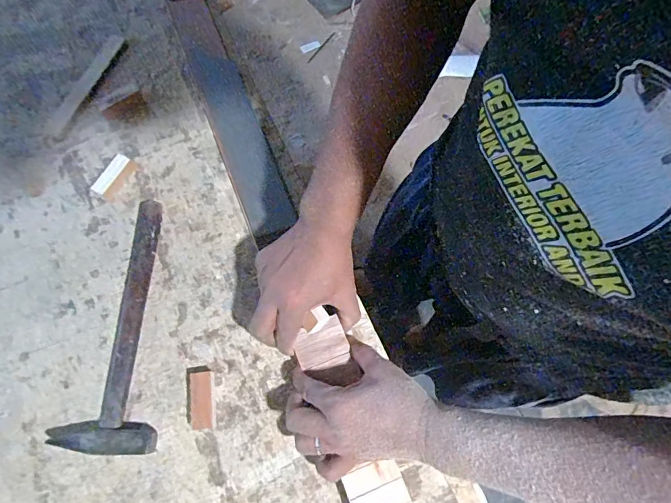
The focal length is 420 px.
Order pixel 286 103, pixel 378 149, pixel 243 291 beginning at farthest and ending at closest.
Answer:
pixel 286 103 → pixel 243 291 → pixel 378 149

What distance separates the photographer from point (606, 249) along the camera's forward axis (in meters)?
0.21

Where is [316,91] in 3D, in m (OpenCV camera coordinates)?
(-0.073, -0.605, 1.600)

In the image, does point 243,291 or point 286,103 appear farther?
point 286,103

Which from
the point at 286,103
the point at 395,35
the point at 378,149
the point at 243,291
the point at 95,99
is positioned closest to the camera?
the point at 395,35

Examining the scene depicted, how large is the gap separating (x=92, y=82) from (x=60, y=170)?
5.40 inches

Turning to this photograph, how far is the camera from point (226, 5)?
1739 mm

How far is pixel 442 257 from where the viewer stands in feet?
1.65

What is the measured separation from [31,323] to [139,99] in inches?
12.42

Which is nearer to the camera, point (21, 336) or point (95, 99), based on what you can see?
point (21, 336)

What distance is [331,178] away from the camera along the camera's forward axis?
0.40 meters

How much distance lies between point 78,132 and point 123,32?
0.579 feet

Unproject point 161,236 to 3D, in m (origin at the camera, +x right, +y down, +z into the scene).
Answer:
(-0.214, -0.019, 0.518)

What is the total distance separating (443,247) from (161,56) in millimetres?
484

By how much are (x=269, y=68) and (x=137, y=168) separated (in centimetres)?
125.4

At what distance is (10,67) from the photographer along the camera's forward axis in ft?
1.92

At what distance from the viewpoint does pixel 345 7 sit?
1.81 metres

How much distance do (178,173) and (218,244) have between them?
113 millimetres

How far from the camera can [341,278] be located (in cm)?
43.0

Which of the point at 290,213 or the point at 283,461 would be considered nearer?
the point at 283,461

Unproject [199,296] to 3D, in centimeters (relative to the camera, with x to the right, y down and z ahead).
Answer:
(-16.0, 5.3, 49.7)

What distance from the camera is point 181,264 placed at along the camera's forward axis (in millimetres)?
510

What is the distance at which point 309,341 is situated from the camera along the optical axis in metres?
0.46
